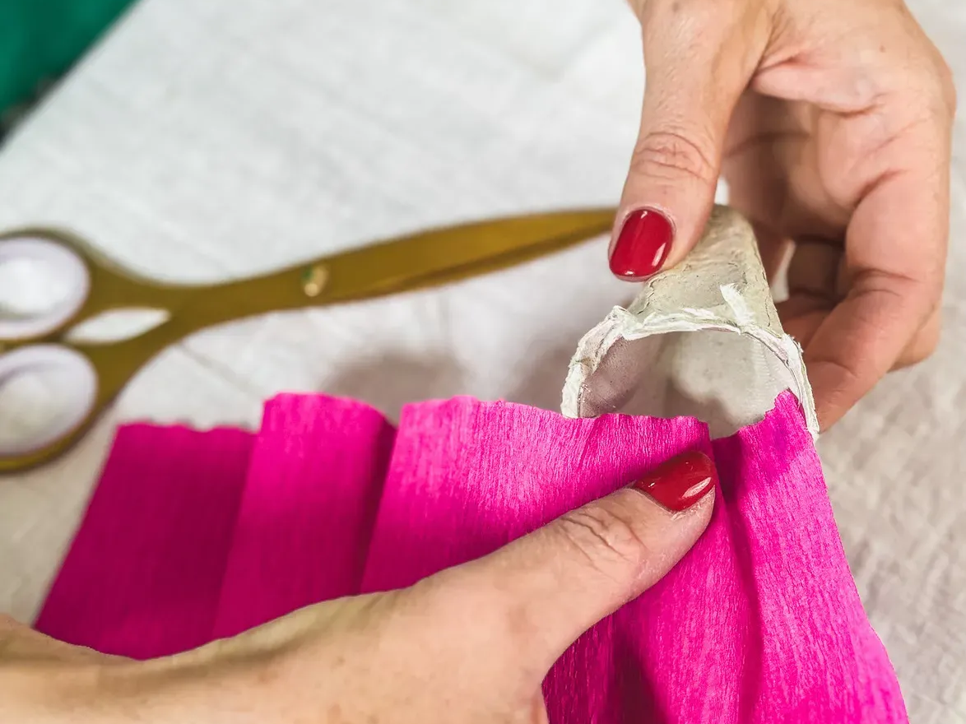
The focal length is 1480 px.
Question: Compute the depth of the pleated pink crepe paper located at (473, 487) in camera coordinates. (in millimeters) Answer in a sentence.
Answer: The pleated pink crepe paper located at (473, 487) appears at a camera distance of 298 mm.

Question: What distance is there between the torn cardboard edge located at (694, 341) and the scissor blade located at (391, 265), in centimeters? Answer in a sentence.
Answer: The torn cardboard edge located at (694, 341) and the scissor blade located at (391, 265) are 10.5 cm apart.

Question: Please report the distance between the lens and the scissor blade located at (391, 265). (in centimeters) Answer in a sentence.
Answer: From the lens, the scissor blade located at (391, 265) is about 38.4 cm away.

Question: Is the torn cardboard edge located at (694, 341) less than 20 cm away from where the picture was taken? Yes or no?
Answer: no

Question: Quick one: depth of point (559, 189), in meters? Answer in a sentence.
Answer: Seen from the camera, point (559, 189) lies at a depth of 0.406 m.

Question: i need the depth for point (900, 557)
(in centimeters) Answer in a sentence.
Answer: From where the picture was taken, point (900, 557) is about 34.4 cm away.

